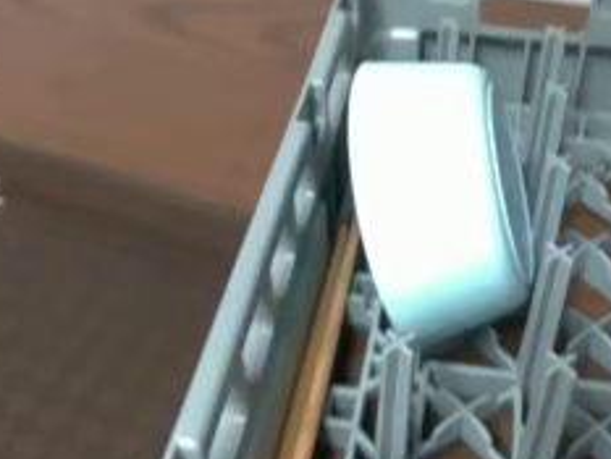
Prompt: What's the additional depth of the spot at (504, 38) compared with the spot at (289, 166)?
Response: 14.7cm

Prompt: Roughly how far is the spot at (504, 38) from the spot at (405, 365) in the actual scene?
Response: 25.6cm

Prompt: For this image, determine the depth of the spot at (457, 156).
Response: 30.2cm

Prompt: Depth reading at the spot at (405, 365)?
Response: 29.6cm

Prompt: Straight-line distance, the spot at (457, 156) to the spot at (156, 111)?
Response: 28.5cm

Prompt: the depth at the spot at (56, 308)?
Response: 41.6cm

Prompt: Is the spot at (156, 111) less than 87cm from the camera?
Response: yes

